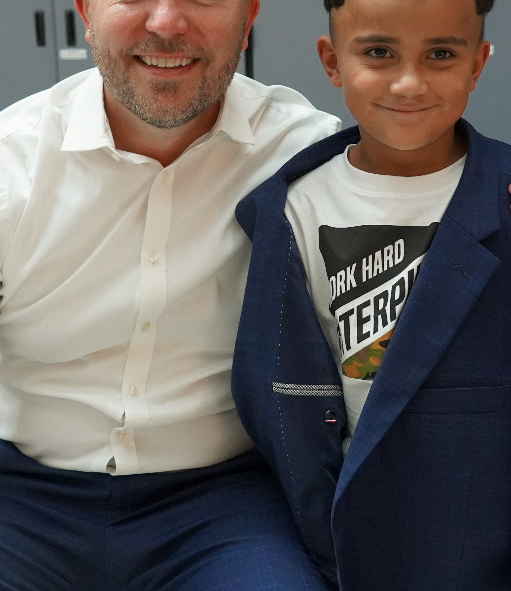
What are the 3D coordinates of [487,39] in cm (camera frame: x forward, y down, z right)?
(273, -74, 67)

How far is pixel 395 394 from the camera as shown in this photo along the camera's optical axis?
41.0 inches

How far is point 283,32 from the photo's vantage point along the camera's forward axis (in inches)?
110

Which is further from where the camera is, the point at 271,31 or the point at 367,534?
the point at 271,31

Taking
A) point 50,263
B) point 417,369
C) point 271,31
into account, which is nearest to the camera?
point 417,369

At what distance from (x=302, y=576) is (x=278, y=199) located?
45cm

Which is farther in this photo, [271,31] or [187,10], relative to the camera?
[271,31]

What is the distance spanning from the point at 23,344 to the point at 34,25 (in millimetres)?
1982

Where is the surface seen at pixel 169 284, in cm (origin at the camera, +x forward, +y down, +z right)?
(124, -1, -11)

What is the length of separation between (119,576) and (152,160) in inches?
20.9

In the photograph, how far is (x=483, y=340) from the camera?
1054 millimetres

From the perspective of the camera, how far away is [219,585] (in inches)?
44.9

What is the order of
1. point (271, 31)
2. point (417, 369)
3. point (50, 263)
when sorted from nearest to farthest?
point (417, 369) < point (50, 263) < point (271, 31)

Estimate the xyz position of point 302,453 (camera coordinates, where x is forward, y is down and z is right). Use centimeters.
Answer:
(112, 18, 5)

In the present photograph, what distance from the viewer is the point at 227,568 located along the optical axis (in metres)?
1.16

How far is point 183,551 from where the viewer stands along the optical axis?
120 cm

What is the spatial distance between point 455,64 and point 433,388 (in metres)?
0.37

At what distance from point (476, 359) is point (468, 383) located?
0.09 feet

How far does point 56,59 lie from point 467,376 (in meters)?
2.29

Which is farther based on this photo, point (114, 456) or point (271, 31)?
point (271, 31)

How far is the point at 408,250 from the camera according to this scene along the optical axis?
1.10 m

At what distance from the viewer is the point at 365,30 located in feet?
3.56

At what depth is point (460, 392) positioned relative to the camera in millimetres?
1057
